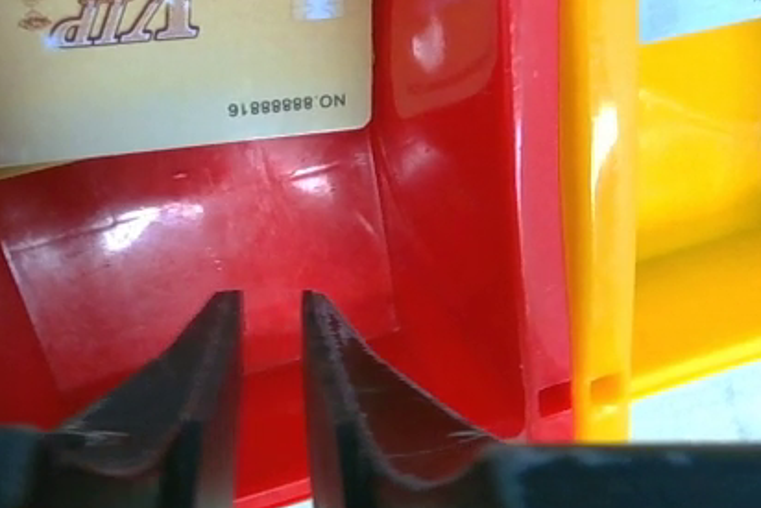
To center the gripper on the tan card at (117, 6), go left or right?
The tan card at (117, 6)? left.
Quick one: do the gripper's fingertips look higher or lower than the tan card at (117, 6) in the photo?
The gripper's fingertips are lower in the photo.
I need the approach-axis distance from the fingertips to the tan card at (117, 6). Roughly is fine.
About 0.04 meters along the axis.
